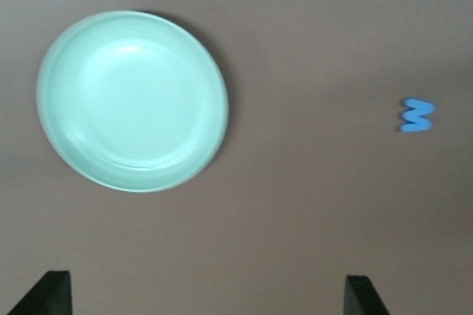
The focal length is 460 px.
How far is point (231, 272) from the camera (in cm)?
58.3
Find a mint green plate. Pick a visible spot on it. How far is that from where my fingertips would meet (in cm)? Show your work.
Where the fingertips would meet: at (208, 298), depth ≈ 16.4 cm
Mint green plate: at (134, 103), depth ≈ 51.4 cm
Ahead = object depth - fingertip depth = 51.4 - 16.4 = 35.0 cm
Right of the fingertips ≈ -10.5 cm
Down from the fingertips ≈ -8.4 cm
Total distance = √(ahead² + right² + down²) = √(35.0² + (-10.5)² + (-8.4)²) = 37.5 cm
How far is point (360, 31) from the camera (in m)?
0.493
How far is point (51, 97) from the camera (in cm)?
50.1
